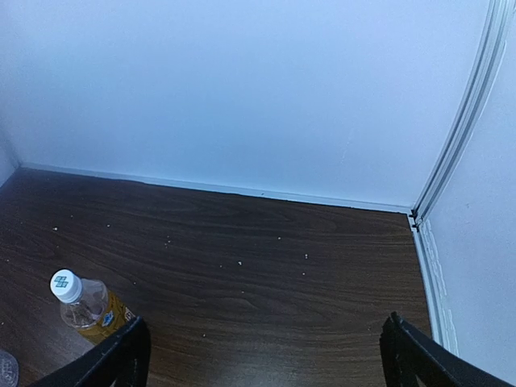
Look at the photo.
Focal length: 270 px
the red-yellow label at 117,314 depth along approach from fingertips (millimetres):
118
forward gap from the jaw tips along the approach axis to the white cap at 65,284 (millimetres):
87
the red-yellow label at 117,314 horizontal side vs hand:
left
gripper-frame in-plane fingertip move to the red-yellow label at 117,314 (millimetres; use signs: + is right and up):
-166, -144
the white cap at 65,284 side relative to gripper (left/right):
left
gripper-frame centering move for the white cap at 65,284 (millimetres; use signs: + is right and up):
-187, -74
